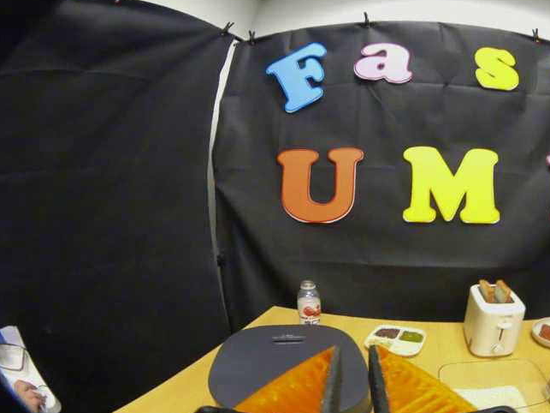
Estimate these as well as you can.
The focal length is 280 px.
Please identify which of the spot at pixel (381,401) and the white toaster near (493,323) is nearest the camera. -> The spot at pixel (381,401)
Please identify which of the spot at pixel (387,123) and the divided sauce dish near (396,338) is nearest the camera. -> The divided sauce dish near (396,338)
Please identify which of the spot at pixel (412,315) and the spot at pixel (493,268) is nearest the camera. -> The spot at pixel (493,268)
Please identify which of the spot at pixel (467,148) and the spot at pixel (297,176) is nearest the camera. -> The spot at pixel (467,148)
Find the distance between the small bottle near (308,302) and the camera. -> 76.2 centimetres
